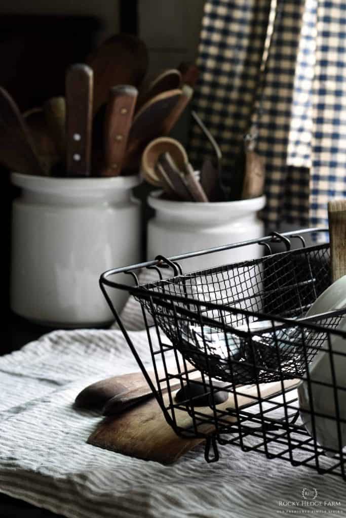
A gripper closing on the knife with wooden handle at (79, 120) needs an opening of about 0.03 meters.
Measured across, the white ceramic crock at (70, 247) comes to 0.16 meters.
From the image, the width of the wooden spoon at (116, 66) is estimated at 0.07 meters.
